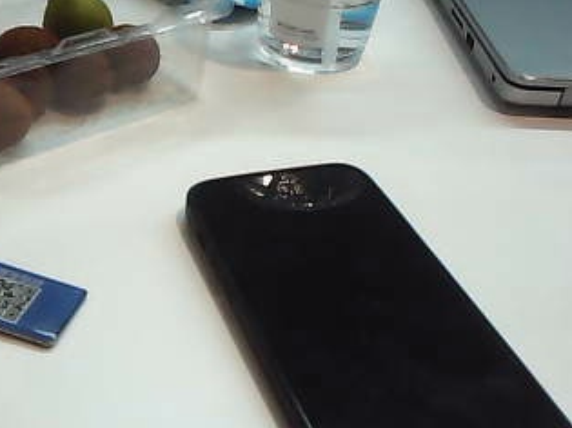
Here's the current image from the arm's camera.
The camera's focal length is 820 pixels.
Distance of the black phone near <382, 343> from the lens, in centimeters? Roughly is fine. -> 28 centimeters or so.
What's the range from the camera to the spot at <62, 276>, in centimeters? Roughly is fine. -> Around 29 centimeters.
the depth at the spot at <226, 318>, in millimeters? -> I'd estimate 289 millimeters.
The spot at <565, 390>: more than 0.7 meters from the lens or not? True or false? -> false
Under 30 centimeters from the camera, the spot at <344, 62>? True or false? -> false
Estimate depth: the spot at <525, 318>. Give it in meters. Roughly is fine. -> I'd estimate 0.31 meters.
